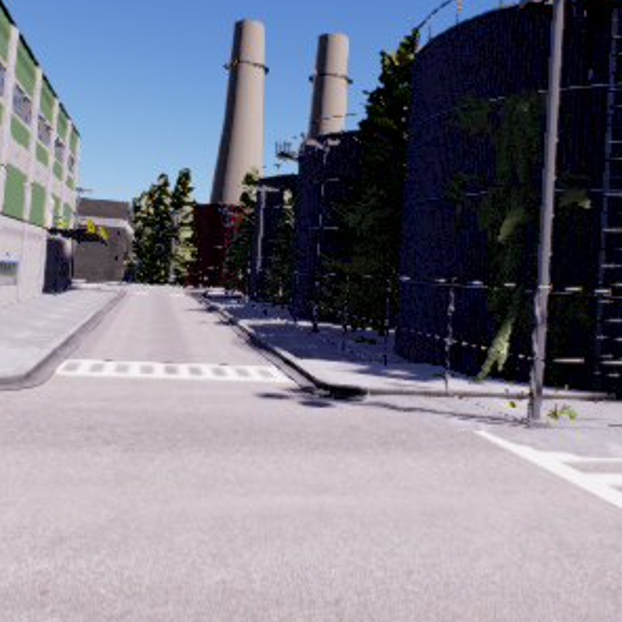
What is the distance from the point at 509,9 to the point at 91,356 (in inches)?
696

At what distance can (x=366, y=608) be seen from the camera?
6664 millimetres

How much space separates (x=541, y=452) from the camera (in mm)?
13219

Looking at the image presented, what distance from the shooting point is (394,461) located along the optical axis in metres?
11.9

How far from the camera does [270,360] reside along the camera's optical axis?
23.6 m

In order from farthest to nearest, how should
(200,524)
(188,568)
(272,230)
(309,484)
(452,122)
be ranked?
(272,230) > (452,122) > (309,484) > (200,524) > (188,568)

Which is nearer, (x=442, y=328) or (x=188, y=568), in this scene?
(x=188, y=568)

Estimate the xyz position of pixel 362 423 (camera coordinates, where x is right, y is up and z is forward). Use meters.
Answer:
(1.12, -2.34, 14.75)

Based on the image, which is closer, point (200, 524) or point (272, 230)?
point (200, 524)

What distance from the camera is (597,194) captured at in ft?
63.8

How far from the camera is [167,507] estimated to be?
8.96 metres

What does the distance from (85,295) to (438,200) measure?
1643 inches

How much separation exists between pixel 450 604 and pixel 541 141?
54.7 ft

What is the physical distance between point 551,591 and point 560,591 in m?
0.09

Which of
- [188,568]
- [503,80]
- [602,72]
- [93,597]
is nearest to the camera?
[93,597]

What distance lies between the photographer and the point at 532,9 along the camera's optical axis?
15.7 m

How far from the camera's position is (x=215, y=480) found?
1020 cm

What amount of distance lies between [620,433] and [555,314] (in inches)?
231

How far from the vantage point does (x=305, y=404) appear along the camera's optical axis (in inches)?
646

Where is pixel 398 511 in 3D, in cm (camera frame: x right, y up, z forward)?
(119, -266, 938)

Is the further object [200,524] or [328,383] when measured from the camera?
[328,383]

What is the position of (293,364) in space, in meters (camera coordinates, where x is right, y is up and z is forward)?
(-0.55, -1.61, 21.83)

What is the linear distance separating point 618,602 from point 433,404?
9846mm
